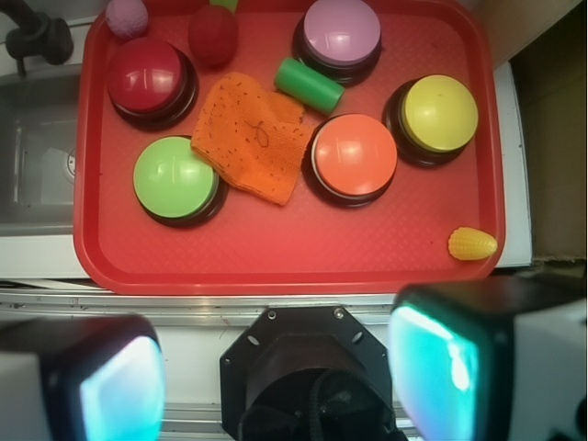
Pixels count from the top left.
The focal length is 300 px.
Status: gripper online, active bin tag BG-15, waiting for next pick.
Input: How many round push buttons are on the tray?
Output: There are five round push buttons on the tray.
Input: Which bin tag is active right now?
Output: The active bin tag is BG-15.
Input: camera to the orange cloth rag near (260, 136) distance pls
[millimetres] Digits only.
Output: 262
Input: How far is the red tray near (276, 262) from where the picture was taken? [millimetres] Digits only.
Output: 287
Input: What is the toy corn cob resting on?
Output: The red tray.
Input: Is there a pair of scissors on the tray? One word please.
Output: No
